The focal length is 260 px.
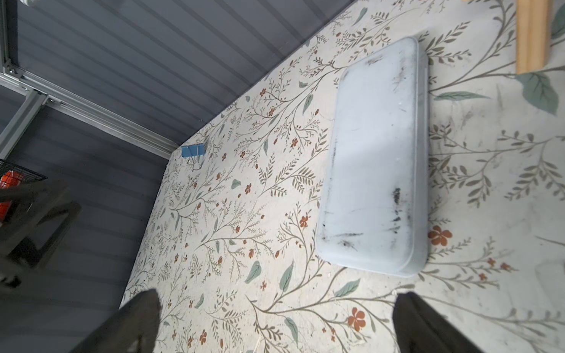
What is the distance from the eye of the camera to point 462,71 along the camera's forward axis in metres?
0.217

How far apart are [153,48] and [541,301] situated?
0.658 metres

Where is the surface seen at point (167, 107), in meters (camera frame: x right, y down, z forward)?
(-0.322, -0.183, 0.703)

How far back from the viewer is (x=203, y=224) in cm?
48.8

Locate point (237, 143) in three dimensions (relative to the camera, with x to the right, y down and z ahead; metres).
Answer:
(-0.090, -0.063, 0.504)

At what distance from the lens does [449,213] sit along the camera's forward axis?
0.627 ft

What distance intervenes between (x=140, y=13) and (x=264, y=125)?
316 millimetres

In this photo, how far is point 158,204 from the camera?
2.502 ft

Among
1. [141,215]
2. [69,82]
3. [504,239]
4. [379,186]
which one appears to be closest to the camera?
[504,239]

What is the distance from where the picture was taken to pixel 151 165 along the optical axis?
84.5 cm

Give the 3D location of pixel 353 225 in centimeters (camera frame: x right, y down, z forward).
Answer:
(5.7, 3.6, 21.2)

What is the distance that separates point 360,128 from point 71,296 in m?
0.792

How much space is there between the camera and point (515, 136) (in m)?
0.176

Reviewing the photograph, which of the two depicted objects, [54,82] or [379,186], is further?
[54,82]

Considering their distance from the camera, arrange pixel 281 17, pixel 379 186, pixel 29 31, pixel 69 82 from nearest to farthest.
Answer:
pixel 379 186 < pixel 281 17 < pixel 29 31 < pixel 69 82

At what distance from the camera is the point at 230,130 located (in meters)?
0.557

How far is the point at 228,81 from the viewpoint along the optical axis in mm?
594

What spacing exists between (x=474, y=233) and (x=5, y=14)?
2.741 feet

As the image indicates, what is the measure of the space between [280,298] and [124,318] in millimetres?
226

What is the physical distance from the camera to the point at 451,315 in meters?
0.173

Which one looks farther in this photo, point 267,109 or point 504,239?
point 267,109

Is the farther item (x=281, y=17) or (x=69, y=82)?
(x=69, y=82)

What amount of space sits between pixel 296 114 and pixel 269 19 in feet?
0.649
